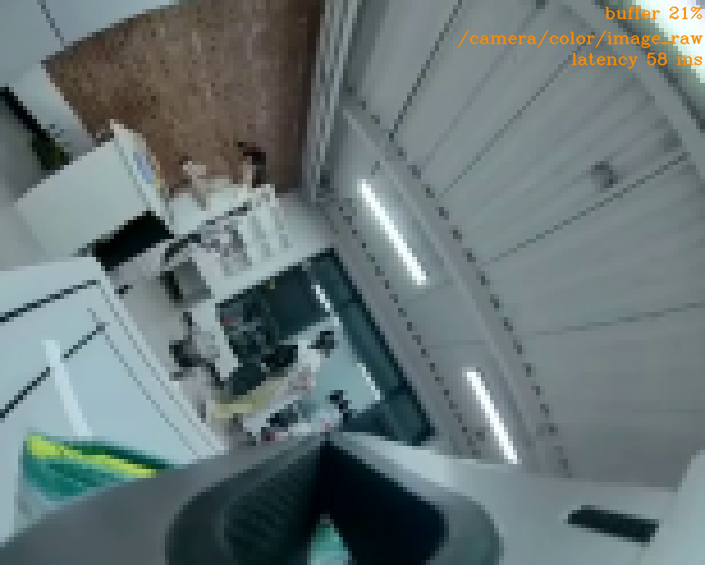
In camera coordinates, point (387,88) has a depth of 7.6 ft.
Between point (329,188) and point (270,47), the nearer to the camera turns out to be point (270,47).
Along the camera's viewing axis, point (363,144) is 10.0 ft out.
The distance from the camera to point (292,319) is 13.2 ft.
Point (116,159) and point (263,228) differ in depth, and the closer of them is point (116,159).
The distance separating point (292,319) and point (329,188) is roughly 7.0 ft.
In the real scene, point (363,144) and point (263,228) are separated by 5.5 ft, point to point.
